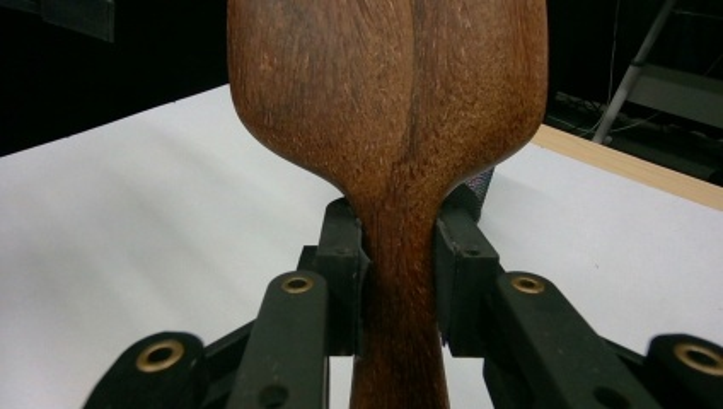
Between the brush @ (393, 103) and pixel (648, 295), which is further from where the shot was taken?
pixel (648, 295)
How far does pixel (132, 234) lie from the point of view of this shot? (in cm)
31.0
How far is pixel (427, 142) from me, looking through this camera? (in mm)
82
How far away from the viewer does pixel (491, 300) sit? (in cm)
7.1
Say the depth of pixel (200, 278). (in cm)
27.7
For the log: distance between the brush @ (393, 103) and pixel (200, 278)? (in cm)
24.6
